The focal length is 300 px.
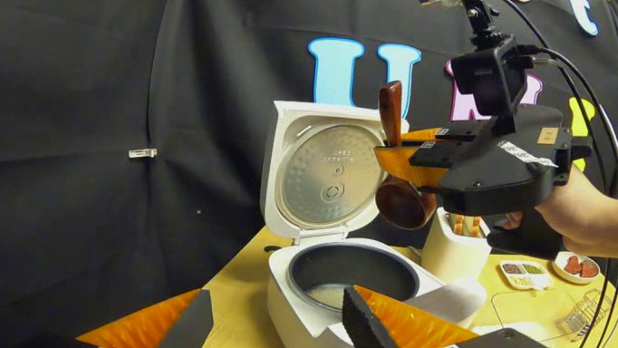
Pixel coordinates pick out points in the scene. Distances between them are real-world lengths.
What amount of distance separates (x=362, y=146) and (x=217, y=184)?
563 millimetres

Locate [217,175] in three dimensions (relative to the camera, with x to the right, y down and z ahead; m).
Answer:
(-0.279, 0.006, 0.860)

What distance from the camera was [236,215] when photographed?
0.892 m

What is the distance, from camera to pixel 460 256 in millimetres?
512

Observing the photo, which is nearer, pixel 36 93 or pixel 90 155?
pixel 36 93

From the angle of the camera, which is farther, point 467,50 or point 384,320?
point 467,50

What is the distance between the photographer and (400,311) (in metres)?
0.117

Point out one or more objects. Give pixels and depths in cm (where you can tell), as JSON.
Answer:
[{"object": "small divided dish", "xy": [522, 272]}, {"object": "small plate", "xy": [574, 267]}, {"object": "white chopstick holder", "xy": [449, 251], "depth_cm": 52.7}, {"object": "wooden spoon", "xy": [406, 208]}, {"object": "white rice cooker", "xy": [314, 337], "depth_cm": 27.6}]

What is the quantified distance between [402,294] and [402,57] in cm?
69.1

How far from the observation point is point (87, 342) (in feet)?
0.220

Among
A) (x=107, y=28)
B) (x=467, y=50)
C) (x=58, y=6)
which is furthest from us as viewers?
(x=467, y=50)

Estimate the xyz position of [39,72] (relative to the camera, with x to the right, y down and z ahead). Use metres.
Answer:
(-0.587, -0.251, 0.393)

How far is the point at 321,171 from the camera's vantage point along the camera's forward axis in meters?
0.443

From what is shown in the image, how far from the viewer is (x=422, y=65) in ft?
2.435

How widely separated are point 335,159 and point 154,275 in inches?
33.11

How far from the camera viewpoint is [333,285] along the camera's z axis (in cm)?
49.5

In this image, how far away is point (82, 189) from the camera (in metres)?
0.576

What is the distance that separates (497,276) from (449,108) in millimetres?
549
